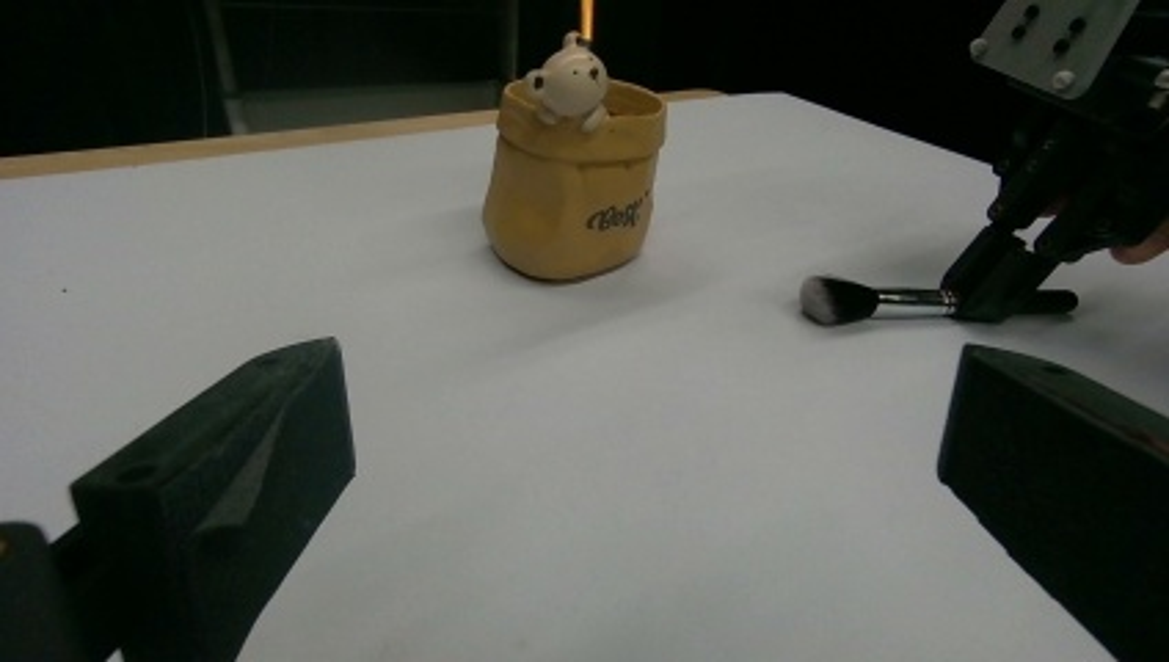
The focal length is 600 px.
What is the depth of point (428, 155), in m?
0.411
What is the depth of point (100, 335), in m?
0.223
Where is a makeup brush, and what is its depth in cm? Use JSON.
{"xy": [839, 302], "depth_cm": 27.2}
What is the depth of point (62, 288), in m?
0.245
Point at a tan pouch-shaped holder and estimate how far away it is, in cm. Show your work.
Position in the image: (569, 191)
Endpoints: (495, 167), (651, 191)
Span in pixels = sqrt((651 - 495)^2 + (191 - 167)^2) = 158 px
Physical span: about 7.3 cm
Distance from the camera = focal length * physical span / span in pixels = 600 * 7.3 / 158 = 27.7 cm
